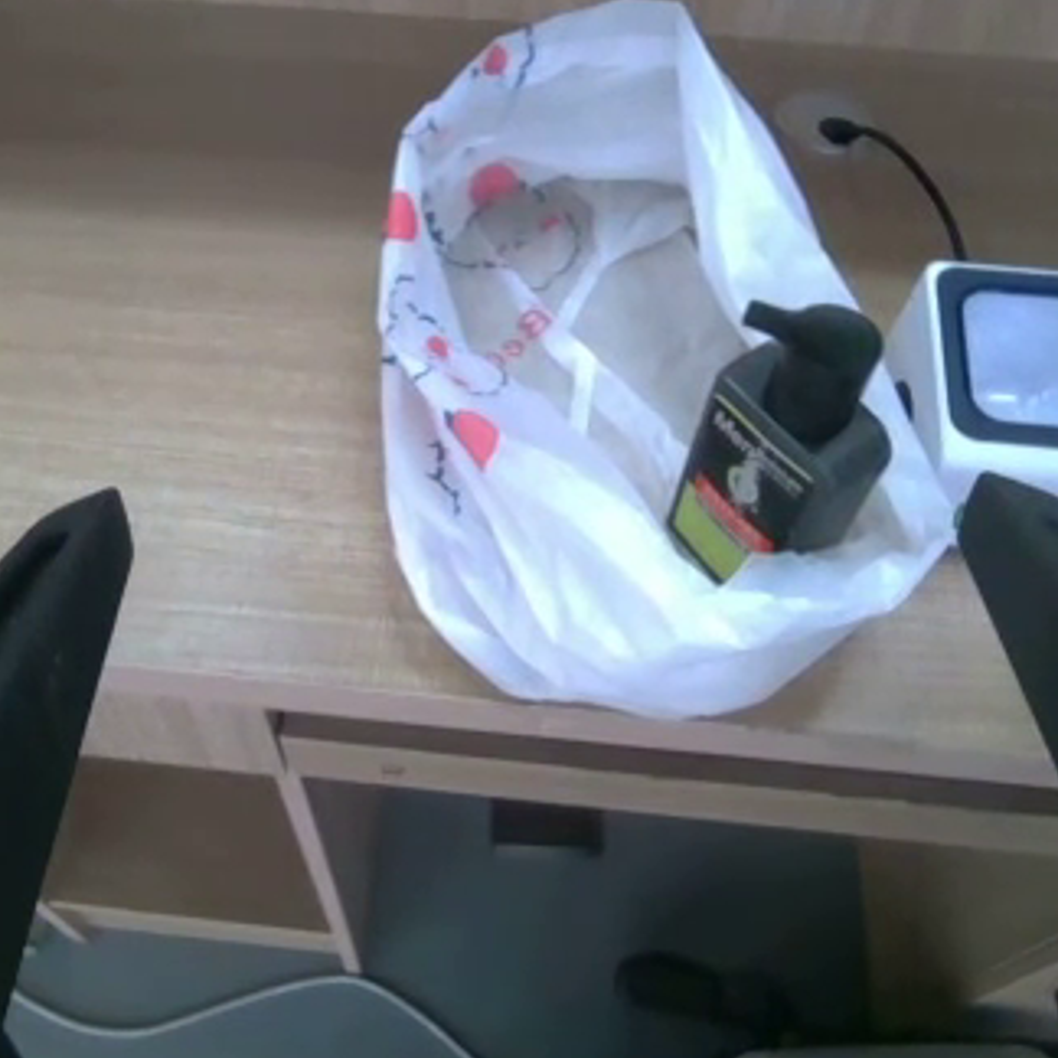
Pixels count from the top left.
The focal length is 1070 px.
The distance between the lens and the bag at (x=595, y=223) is 55.4 cm.
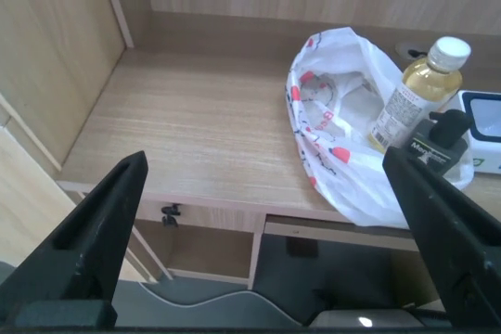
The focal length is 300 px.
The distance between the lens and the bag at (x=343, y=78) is 55.6 cm.
